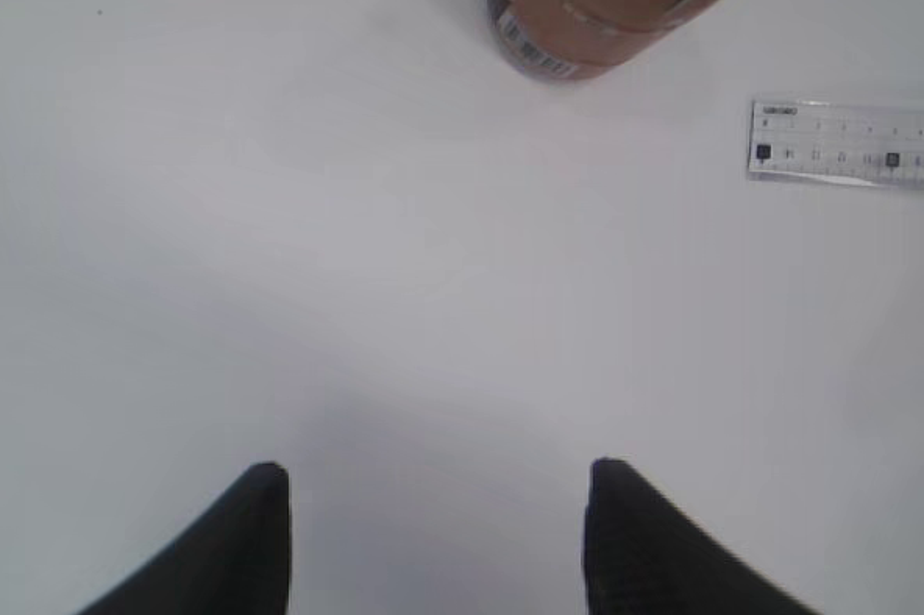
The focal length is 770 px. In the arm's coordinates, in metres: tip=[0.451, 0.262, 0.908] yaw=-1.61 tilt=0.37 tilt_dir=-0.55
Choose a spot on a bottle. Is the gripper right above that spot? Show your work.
Bottle: at (568, 21)
Spot straight below the gripper: (356, 386)
Offset right in the image: about 0.054 m
Offset up in the image: about 0.108 m
Image right, in the arm's axes = (cos(yaw), sin(yaw)) = (cos(-1.61), sin(-1.61)) = (-0.039, -0.999)
Image up, in the arm's axes = (-sin(yaw), cos(yaw)) = (0.999, -0.039)
Move = offset right * image right + offset up * image up = 0.054 * (-0.039, -0.999) + 0.108 * (0.999, -0.039) = (0.106, -0.058) m
New position = tip + move = (0.451, 0.262) + (0.106, -0.058) = (0.557, 0.204) m
Distance to move = sqrt(0.106^2 + (-0.058)^2) = 0.121 m
Lined up (within 0.02 m)? 0.121 >= 0.02, so no
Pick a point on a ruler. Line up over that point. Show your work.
Ruler: at (804, 141)
Spot straight below the gripper: (356, 386)
Offset right in the image: about 0.166 m
Offset up in the image: about 0.088 m
Image right, in the arm's axes = (cos(yaw), sin(yaw)) = (cos(-1.61), sin(-1.61)) = (-0.039, -0.999)
Image up, in the arm's axes = (-sin(yaw), cos(yaw)) = (0.999, -0.039)
Move = offset right * image right + offset up * image up = 0.166 * (-0.039, -0.999) + 0.088 * (0.999, -0.039) = (0.081, -0.169) m
New position = tip + move = (0.451, 0.262) + (0.081, -0.169) = (0.532, 0.093) m
Distance to move = sqrt(0.081^2 + (-0.169)^2) = 0.187 m
Already lined up (within 0.02 m)? 0.187 >= 0.02, so no
